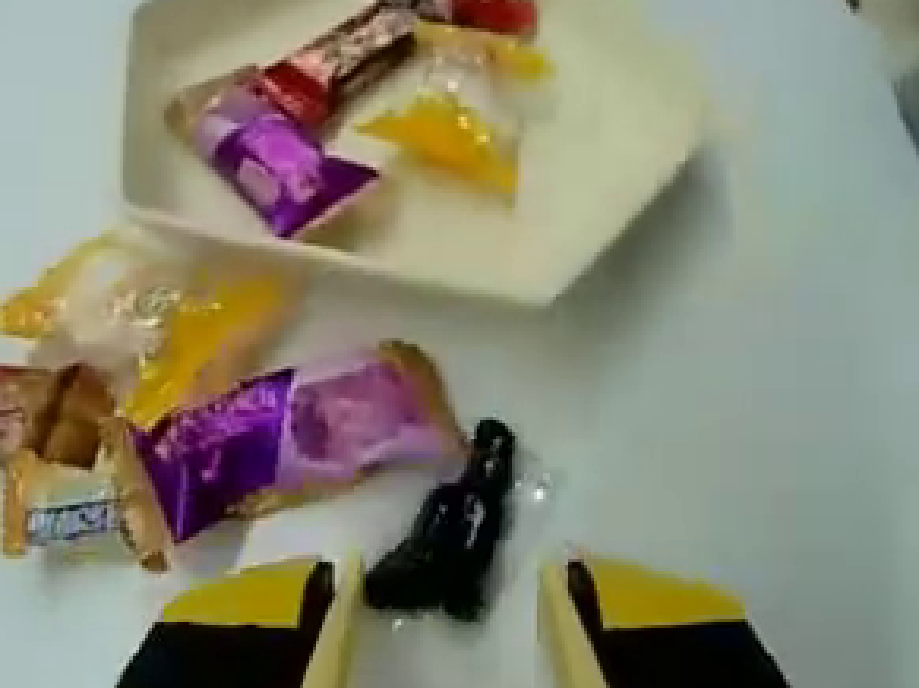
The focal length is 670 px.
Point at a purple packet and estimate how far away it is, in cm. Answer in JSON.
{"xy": [288, 437], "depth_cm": 14.4}
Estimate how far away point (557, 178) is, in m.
0.22
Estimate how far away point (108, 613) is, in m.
0.13
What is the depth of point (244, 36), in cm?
25.9
